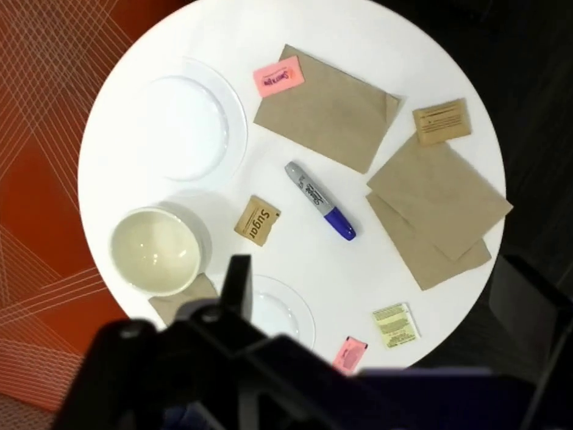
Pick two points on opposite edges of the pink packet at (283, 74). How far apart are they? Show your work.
Physical size ≈ 6.1 cm
Edges: (256, 85), (300, 69)
Apparent size = √((300 − 256)² + (85 − 69)²) = 47 px
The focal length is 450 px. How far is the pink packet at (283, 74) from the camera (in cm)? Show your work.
Distance from the camera = focal length × physical size / apparent size = 450 × 6.1 / 47 = 58.4 cm
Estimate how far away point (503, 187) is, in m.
0.594
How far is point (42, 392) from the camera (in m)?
1.214
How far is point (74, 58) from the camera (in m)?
0.931
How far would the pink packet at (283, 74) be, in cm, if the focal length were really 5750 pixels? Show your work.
Distance from the camera = focal length × physical size / apparent size = 5750 × 6.1 / 47 = 746.3 cm
